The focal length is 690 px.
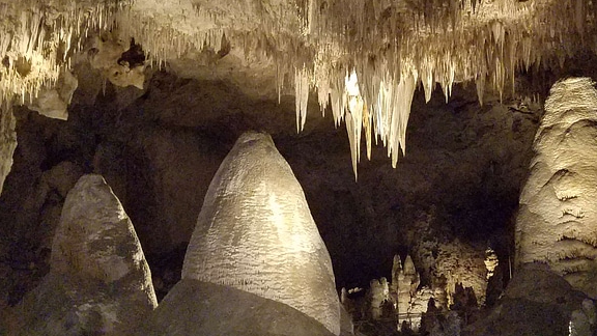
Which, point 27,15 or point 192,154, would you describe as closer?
point 27,15

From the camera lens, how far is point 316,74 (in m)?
14.1

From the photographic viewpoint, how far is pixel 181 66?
1635cm

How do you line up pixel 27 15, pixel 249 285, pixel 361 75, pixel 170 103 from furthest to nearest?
1. pixel 170 103
2. pixel 361 75
3. pixel 27 15
4. pixel 249 285

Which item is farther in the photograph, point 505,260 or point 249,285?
point 505,260

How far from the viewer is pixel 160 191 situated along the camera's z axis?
19.8 m

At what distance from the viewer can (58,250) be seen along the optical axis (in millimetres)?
8164

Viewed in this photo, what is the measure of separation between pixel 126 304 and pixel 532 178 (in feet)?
23.9

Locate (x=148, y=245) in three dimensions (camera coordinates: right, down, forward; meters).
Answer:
(-4.23, 2.17, 19.84)

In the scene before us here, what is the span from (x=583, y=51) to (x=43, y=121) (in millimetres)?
13306

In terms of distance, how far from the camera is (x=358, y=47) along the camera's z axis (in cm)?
1270

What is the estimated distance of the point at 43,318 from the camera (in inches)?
295

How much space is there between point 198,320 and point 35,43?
690 centimetres

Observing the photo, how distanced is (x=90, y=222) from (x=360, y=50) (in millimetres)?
6521

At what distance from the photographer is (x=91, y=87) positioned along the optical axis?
1649cm

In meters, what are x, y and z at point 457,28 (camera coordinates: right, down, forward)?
(2.93, -2.57, 12.53)

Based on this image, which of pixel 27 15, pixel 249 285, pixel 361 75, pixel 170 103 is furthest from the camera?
pixel 170 103

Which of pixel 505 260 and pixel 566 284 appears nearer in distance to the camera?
pixel 566 284

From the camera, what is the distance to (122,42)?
13178 millimetres

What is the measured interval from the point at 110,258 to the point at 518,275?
22.1 feet

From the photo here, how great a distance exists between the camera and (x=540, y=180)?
11.6m

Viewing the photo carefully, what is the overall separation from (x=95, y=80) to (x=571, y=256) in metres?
10.9

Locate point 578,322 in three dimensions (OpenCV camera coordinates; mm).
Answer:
(3275, 1796, 8008)
